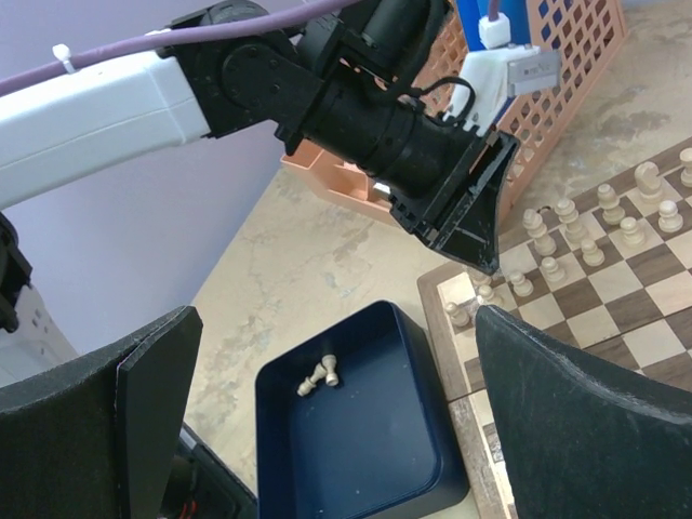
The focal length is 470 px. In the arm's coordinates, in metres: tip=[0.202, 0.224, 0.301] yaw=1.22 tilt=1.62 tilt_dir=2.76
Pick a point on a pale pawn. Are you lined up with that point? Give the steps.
Pale pawn: at (691, 156)
Where the gripper would land, going straight down: (576, 508)
Error right in the image: about 0.167 m
Error up in the image: about 0.212 m
Image right, in the arm's axes = (cos(yaw), sin(yaw)) = (cos(1.22), sin(1.22)) = (0.344, 0.939)
Image up, in the arm's axes = (-sin(yaw), cos(yaw)) = (-0.939, 0.344)
Move = error right * image right + error up * image up = 0.167 * (0.344, 0.939) + 0.212 * (-0.939, 0.344) = (-0.142, 0.230) m
Goal = tip + move = (0.202, 0.224) + (-0.142, 0.230) = (0.060, 0.454) m
Distance to move = sqrt((-0.142)^2 + 0.230^2) = 0.270 m
Lined up (within 0.02 m)? 0.270 >= 0.02, so no
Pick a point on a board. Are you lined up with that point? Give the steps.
Board: at (678, 313)
Where the gripper would land, going straight down: (576, 508)
Error right in the image: about 0.109 m
Error up in the image: about 0.109 m
Image right, in the arm's axes = (cos(yaw), sin(yaw)) = (cos(1.22), sin(1.22)) = (0.344, 0.939)
Image up, in the arm's axes = (-sin(yaw), cos(yaw)) = (-0.939, 0.344)
Move = error right * image right + error up * image up = 0.109 * (0.344, 0.939) + 0.109 * (-0.939, 0.344) = (-0.065, 0.140) m
Goal = tip + move = (0.202, 0.224) + (-0.065, 0.140) = (0.137, 0.364) m
Distance to move = sqrt((-0.065)^2 + 0.140^2) = 0.154 m
Lined up (within 0.02 m)? 0.154 >= 0.02, so no
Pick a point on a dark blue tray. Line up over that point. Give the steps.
Dark blue tray: at (357, 443)
Where the gripper would land, going straight down: (576, 508)
Error right in the image: about -0.185 m
Error up in the image: about 0.089 m
Image right, in the arm's axes = (cos(yaw), sin(yaw)) = (cos(1.22), sin(1.22)) = (0.344, 0.939)
Image up, in the arm's axes = (-sin(yaw), cos(yaw)) = (-0.939, 0.344)
Move = error right * image right + error up * image up = -0.185 * (0.344, 0.939) + 0.089 * (-0.939, 0.344) = (-0.147, -0.143) m
Goal = tip + move = (0.202, 0.224) + (-0.147, -0.143) = (0.055, 0.081) m
Distance to move = sqrt((-0.147)^2 + (-0.143)^2) = 0.205 m
Lined up before moving (within 0.02 m)? 0.205 >= 0.02, so no
